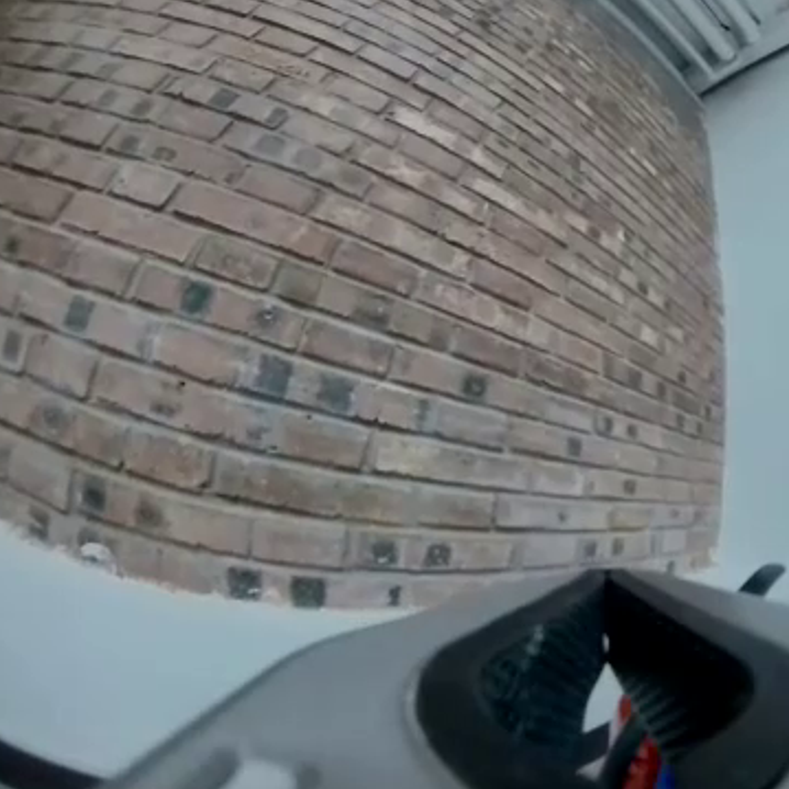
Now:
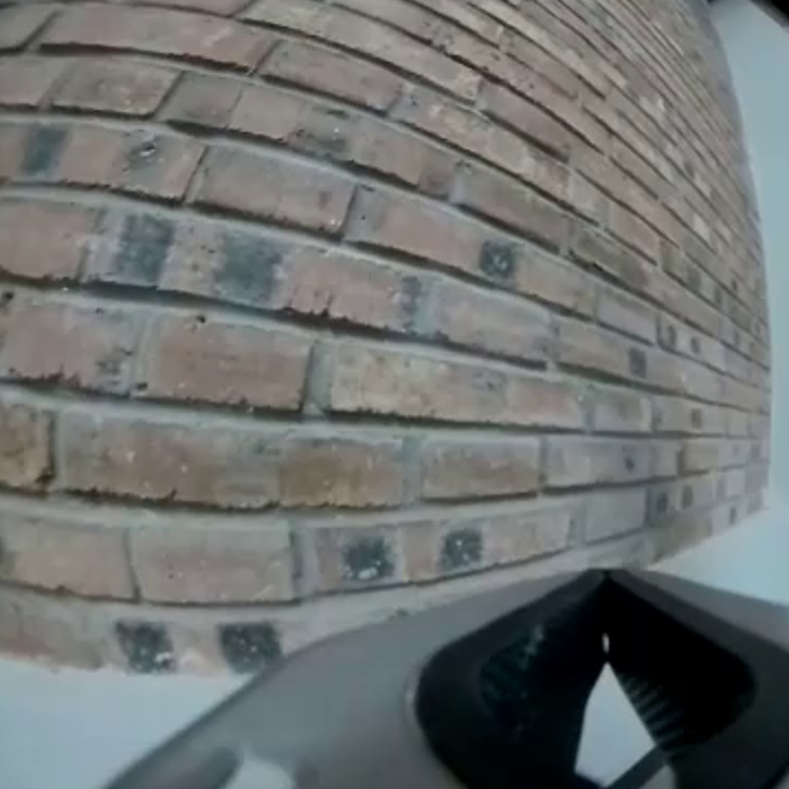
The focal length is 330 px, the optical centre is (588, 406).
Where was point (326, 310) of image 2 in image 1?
[376, 418]
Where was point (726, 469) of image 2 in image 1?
[662, 528]
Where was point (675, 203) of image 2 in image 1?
[623, 320]
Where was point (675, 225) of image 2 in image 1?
[621, 338]
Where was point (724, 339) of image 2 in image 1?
[665, 423]
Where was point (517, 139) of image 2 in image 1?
[493, 300]
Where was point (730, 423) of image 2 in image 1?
[669, 491]
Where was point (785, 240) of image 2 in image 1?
[743, 331]
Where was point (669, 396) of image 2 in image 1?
[602, 470]
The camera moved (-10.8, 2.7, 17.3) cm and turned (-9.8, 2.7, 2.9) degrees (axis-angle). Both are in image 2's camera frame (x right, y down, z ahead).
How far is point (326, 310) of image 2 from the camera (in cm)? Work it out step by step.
Same point in image 1: (376, 418)
Lens distortion: too large to triangulate
Estimated depth ≈ 17.0 cm
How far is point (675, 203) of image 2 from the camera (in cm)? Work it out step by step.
Same point in image 1: (623, 320)
Lens distortion: too large to triangulate
Estimated depth ≈ 46.7 cm
